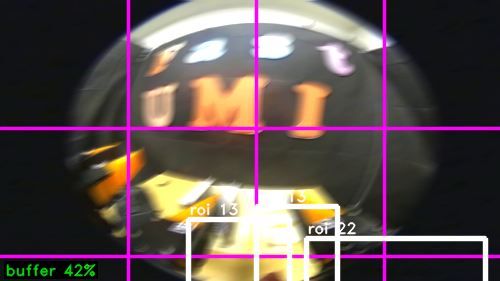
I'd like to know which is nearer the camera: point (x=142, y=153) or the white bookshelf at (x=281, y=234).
white bookshelf at (x=281, y=234)

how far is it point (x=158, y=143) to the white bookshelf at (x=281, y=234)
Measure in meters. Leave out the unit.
0.855

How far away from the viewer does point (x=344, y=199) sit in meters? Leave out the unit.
0.651

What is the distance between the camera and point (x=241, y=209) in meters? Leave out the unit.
0.417

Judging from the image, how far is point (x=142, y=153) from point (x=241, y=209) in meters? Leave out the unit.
0.887

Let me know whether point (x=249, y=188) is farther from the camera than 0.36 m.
yes

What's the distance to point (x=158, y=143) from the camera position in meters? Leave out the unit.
0.669

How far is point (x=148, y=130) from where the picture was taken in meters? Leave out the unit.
0.646

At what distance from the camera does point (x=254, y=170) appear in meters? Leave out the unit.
0.654

